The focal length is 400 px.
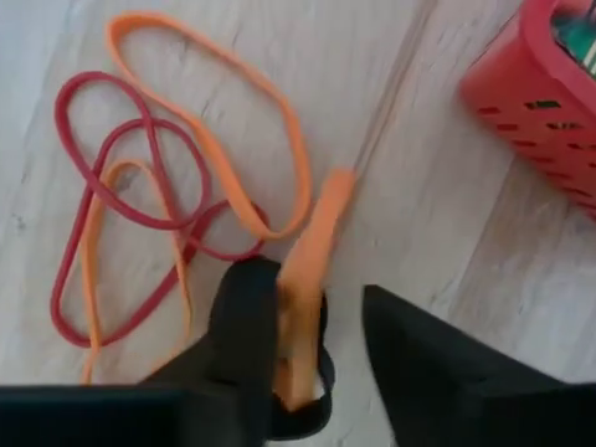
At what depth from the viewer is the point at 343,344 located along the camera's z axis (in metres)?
0.128

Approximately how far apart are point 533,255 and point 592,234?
0.021 m

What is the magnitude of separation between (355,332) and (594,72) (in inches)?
3.66

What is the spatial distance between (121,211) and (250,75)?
5.4 cm

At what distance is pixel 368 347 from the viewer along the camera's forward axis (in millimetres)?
100

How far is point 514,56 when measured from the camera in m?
0.077

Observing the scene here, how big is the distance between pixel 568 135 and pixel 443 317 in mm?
66

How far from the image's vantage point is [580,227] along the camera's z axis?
13.2 cm

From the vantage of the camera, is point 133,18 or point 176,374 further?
point 133,18

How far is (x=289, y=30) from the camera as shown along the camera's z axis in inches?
4.60

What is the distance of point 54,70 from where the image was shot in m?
0.111

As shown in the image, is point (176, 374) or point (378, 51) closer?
point (176, 374)

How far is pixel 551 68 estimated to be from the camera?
0.228 ft

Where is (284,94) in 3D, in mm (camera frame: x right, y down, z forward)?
(-4, -38, 119)

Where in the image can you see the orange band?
(306, 266)

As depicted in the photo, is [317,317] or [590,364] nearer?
[317,317]

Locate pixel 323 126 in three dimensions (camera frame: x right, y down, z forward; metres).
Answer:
(0.008, -0.029, 0.121)

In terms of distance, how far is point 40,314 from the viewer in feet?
0.382
